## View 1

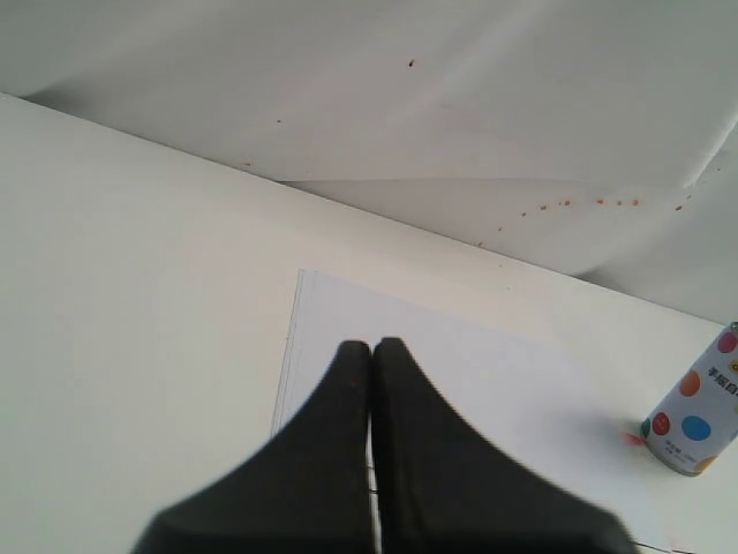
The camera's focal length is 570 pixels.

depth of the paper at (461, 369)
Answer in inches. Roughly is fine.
20 inches
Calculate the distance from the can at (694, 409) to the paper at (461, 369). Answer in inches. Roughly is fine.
8 inches
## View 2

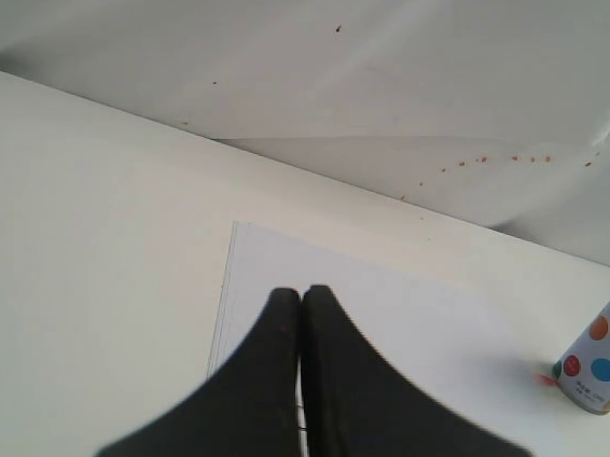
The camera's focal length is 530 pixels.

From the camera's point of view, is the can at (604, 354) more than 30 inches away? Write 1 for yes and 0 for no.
0
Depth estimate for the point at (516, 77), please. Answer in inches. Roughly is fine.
25 inches
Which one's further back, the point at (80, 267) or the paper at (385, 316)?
the paper at (385, 316)
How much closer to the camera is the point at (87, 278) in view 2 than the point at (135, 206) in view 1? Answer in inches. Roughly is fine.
5 inches
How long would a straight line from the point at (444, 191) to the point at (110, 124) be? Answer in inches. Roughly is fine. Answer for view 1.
15 inches
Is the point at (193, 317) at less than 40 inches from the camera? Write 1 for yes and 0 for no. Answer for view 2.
1
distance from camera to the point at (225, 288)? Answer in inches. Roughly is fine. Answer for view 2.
18 inches
